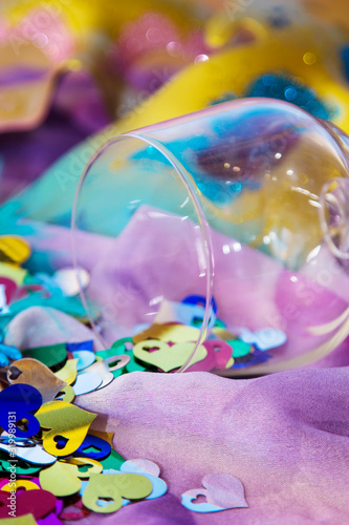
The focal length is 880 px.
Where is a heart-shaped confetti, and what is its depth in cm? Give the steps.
Pixel: (168, 354)
Edges: (133, 352), (205, 355)
Span in the image = sqrt((205 - 133)^2 + (355 - 352)^2) = 72 px
Physical span ≈ 1.9 cm
Depth = focal length * physical span / span in the image = 880 * 1.9 / 72 = 23.2 cm
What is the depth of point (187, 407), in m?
0.211
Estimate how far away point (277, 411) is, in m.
0.210
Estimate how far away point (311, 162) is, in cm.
26.1
